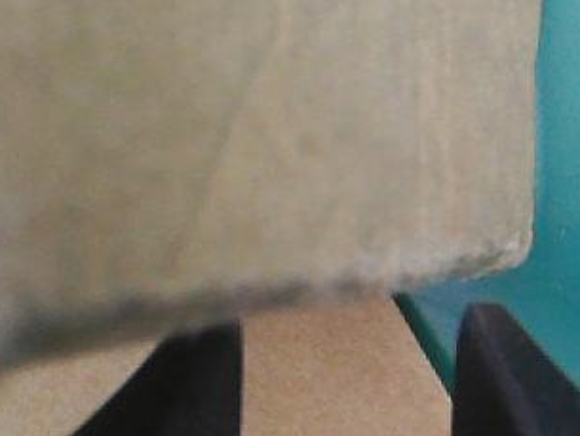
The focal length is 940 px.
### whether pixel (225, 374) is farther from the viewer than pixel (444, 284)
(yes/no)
no

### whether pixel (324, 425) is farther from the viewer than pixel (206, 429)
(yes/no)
yes

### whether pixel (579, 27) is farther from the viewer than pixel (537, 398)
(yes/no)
yes

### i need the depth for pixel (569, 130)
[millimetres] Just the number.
207

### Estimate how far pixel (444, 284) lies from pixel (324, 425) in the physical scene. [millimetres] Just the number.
46

